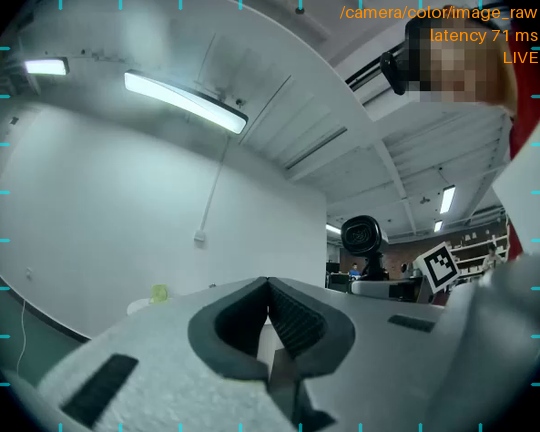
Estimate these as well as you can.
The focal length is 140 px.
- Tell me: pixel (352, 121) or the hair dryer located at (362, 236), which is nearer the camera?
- the hair dryer located at (362, 236)
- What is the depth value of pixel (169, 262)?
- 1022 millimetres
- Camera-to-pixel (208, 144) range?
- 1442 millimetres
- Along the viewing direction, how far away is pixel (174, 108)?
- 1151 millimetres
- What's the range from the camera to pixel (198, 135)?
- 1378 millimetres
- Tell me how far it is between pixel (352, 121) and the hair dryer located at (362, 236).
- 1304 millimetres
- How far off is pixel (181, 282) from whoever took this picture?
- 1040 millimetres
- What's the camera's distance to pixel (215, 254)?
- 1269 millimetres
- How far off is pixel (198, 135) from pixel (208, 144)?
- 180 millimetres
